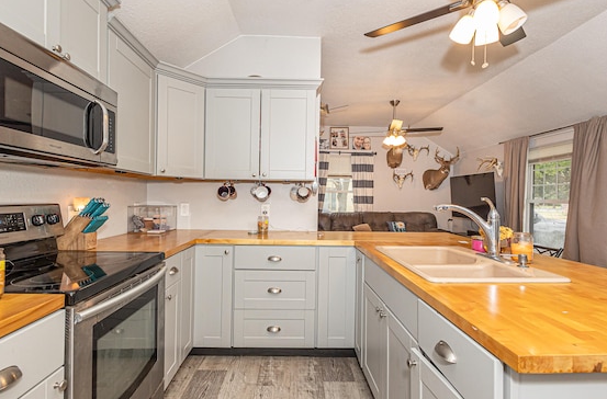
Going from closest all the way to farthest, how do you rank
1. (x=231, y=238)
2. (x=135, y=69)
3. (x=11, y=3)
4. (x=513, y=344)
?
(x=513, y=344), (x=11, y=3), (x=135, y=69), (x=231, y=238)

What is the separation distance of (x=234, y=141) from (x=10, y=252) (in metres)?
1.68

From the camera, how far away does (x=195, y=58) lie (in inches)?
112

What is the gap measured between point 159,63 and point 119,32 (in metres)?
0.57

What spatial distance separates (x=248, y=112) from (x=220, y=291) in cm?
143

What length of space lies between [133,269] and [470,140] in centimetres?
587

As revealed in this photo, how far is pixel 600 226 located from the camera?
3490 mm

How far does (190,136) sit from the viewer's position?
8.59 ft

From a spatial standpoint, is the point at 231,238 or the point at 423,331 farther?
the point at 231,238

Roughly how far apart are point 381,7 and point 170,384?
295 centimetres

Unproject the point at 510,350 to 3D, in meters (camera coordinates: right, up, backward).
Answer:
(0.43, -0.31, -0.72)

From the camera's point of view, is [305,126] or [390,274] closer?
[390,274]

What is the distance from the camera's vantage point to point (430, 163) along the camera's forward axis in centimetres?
681

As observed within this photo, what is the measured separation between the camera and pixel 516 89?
12.7 feet

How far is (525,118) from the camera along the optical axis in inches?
172

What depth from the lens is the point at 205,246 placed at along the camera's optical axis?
2.43 meters

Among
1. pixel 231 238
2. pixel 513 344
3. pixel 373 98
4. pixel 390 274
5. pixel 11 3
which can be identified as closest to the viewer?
pixel 513 344

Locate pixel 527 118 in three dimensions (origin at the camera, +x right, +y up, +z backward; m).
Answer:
(2.83, 1.03, -4.34)

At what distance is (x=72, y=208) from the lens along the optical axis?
187 cm

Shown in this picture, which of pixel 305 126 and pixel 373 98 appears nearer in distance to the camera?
pixel 305 126

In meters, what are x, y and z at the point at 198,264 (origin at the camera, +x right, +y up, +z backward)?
(-0.77, -0.48, -2.42)

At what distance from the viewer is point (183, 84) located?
2567 mm

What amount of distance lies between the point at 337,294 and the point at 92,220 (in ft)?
5.51
